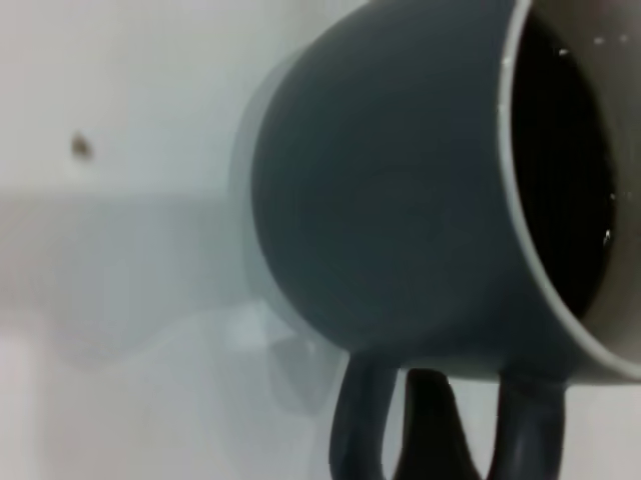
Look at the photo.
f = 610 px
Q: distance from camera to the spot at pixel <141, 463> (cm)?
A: 15.6 cm
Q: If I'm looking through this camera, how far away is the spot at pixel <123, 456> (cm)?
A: 15.3 cm
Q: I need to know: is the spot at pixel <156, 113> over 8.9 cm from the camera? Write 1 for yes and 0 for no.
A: 1
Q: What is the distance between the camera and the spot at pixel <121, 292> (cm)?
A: 15.3 cm
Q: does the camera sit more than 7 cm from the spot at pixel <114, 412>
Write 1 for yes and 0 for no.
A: 1
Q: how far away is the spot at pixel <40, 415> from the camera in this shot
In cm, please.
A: 14.4 cm
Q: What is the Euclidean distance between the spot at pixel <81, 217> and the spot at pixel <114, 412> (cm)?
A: 4.9 cm
